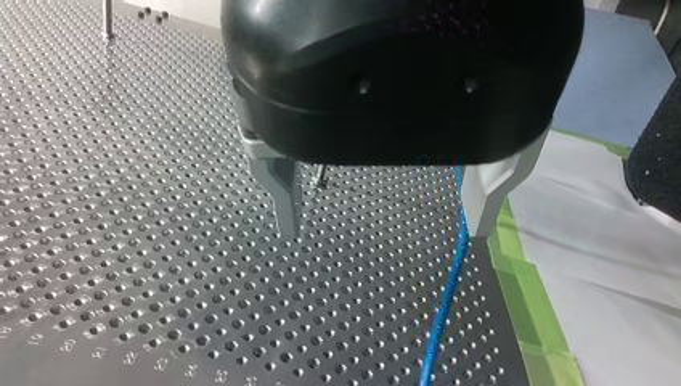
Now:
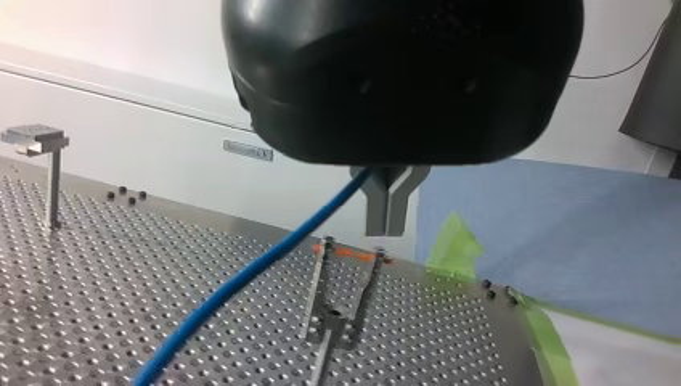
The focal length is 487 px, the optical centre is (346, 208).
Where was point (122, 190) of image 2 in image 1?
[148, 10]
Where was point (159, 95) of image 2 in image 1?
out of view
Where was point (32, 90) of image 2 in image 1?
out of view
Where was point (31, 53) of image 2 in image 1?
out of view
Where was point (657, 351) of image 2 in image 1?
[561, 139]
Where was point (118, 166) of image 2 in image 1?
out of view
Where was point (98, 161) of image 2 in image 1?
out of view
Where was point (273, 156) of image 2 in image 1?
out of view
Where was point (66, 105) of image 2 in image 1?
out of view
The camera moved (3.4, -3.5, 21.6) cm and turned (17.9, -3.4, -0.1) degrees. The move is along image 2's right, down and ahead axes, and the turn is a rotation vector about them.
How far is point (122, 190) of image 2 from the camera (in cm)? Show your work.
Same point in image 1: (148, 10)
Lens distortion: small
Corrected for the turn = (148, 10) rotated by (-17.9, 3.4, 0.1) degrees = (194, 174)
Disparity in x = 194 - 122 = 72 px
Pixels from centre = 194 - 346 = -152 px
Depth = (focal length * move right - pixels from centre * move ahead) / disparity = (487 * 3.4 - (-152) * 21.6) / 72 = (1655.8 - (-3283.2)) / 72 = 4939 / 72 = 68.6 cm
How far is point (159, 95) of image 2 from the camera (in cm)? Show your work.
Same point in image 1: out of view, so can't triangulate
Estimated depth: about 117.7 cm
